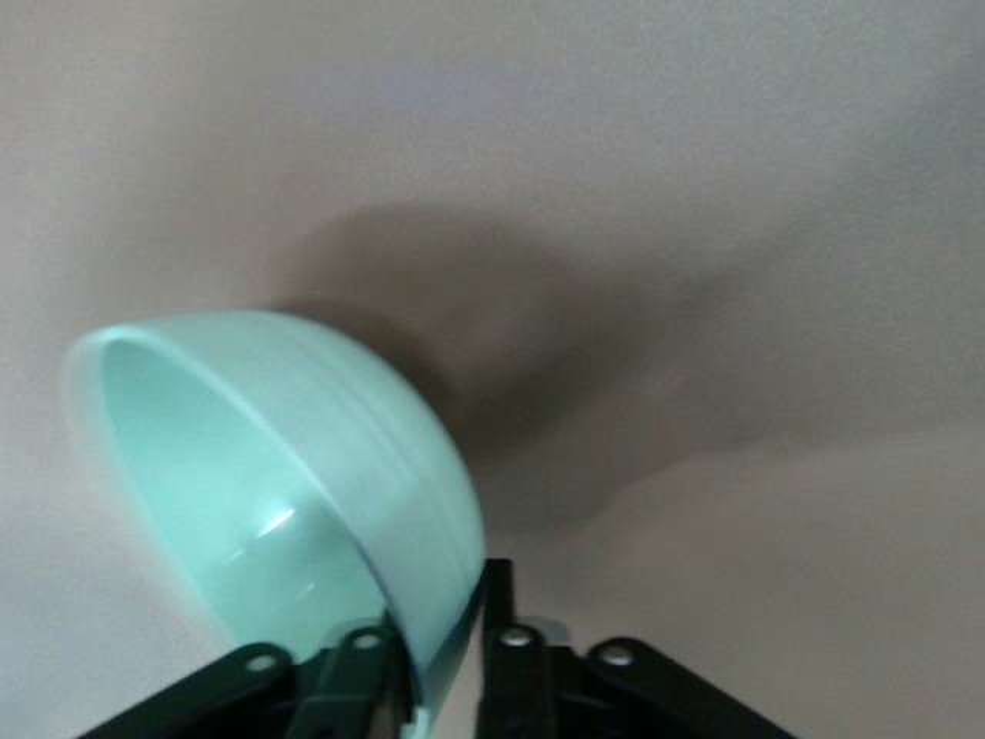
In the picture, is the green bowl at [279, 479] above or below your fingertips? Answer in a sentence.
The green bowl at [279, 479] appears above the fingertips in the picture.

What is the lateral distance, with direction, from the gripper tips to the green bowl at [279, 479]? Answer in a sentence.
To be in line with the green bowl at [279, 479], the fingertips should slide 0.064 m left.

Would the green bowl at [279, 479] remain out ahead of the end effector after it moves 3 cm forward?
Yes

